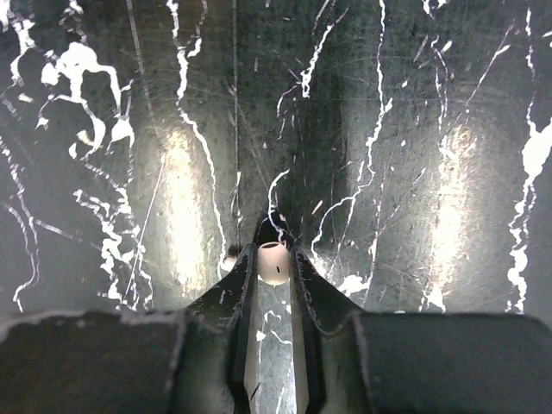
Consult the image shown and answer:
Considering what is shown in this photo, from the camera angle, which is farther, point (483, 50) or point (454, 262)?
point (454, 262)

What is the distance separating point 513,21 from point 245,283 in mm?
135

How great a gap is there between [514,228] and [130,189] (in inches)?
6.83

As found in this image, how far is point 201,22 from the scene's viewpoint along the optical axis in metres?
0.127

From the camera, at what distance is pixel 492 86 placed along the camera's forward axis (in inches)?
5.17

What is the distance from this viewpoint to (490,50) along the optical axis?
5.00 inches

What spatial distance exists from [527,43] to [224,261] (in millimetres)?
152

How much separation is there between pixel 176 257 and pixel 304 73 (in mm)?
101

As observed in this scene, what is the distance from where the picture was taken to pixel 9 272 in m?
0.167

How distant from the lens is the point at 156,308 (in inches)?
6.75

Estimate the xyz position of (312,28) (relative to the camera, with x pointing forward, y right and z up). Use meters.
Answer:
(0.126, 0.013, 0.069)

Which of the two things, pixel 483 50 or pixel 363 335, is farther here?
pixel 483 50

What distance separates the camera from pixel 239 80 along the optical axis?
13.4cm

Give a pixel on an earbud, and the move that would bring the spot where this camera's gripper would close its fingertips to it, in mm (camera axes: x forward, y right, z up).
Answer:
(274, 261), offset (-8, 0, -2)

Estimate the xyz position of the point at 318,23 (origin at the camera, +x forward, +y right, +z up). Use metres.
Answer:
(0.126, 0.015, 0.070)

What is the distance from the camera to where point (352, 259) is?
0.159 meters

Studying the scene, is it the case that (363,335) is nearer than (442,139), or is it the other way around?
(363,335)

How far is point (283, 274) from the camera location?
14.1cm
